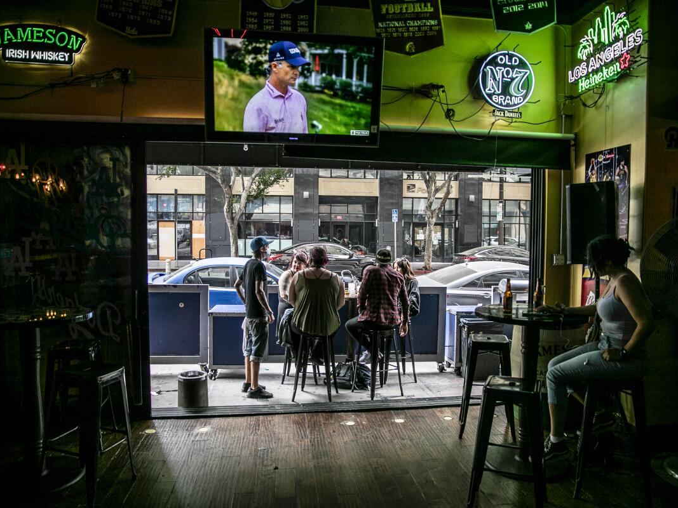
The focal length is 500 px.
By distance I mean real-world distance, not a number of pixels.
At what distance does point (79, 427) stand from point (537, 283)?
4223mm

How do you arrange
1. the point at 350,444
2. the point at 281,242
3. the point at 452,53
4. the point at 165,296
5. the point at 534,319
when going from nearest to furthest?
1. the point at 534,319
2. the point at 350,444
3. the point at 452,53
4. the point at 165,296
5. the point at 281,242

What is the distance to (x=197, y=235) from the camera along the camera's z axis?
72.3ft

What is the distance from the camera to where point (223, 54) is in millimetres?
3826

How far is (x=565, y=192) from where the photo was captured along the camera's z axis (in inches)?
190

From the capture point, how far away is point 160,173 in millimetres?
21101

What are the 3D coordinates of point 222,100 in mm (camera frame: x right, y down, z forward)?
(-907, -1204, 3923)

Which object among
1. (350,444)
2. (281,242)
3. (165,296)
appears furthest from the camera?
(281,242)

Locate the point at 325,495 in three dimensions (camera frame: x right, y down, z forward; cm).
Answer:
(-9, 156, 322)

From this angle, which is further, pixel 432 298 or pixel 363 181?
pixel 363 181

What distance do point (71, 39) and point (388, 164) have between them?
3293 mm

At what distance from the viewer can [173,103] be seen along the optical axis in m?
4.46

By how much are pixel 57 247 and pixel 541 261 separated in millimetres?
4573

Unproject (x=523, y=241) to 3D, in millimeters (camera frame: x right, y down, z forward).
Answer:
(9305, -625, 24833)

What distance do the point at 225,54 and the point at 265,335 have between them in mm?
2824

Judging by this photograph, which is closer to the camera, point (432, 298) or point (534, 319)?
point (534, 319)

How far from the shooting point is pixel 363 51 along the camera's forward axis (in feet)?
13.0

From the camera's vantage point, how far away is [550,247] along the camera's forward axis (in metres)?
5.09

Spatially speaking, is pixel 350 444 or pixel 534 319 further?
pixel 350 444

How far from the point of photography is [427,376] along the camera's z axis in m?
6.26

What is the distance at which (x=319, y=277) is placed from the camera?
5.20m

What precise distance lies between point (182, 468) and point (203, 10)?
3.81 meters

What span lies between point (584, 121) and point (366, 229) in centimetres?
1839
